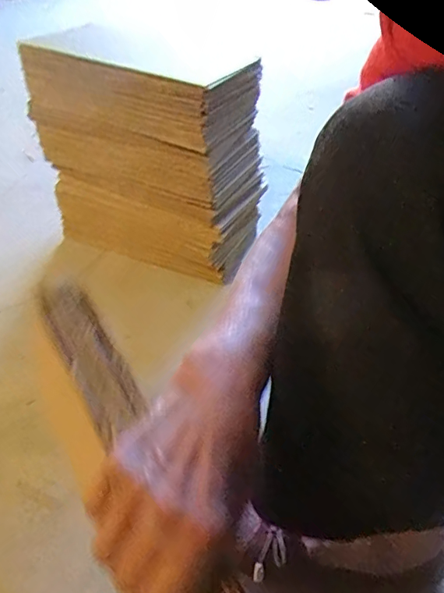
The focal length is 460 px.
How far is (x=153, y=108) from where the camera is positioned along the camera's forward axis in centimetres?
58.9

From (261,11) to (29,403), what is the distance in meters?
0.785

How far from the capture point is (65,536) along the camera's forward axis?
478 millimetres

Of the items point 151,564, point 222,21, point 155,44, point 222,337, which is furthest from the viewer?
point 222,21

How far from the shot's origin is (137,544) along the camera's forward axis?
0.232 meters

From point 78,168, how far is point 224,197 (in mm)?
211

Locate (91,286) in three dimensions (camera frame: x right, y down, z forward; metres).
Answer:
(-0.224, -0.017, 0.794)

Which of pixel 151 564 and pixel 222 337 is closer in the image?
pixel 151 564

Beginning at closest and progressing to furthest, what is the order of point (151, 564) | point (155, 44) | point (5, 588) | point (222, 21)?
1. point (151, 564)
2. point (5, 588)
3. point (155, 44)
4. point (222, 21)

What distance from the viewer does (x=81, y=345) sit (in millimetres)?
314

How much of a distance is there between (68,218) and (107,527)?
59.9 centimetres

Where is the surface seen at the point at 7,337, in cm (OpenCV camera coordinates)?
(-30.5, 5.8, 65.7)

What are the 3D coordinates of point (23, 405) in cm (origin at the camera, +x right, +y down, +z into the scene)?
(-24.5, 13.4, 57.2)

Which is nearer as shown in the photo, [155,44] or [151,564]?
[151,564]

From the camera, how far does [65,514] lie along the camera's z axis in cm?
49.4

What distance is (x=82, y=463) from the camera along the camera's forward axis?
1.751ft

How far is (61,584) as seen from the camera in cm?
44.6

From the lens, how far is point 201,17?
0.778 metres

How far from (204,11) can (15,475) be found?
76.0cm

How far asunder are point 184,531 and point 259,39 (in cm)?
87.8

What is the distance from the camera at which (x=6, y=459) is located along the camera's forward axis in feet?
1.718

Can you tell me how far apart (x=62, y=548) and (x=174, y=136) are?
1.595 feet

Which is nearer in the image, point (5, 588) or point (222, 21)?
point (5, 588)
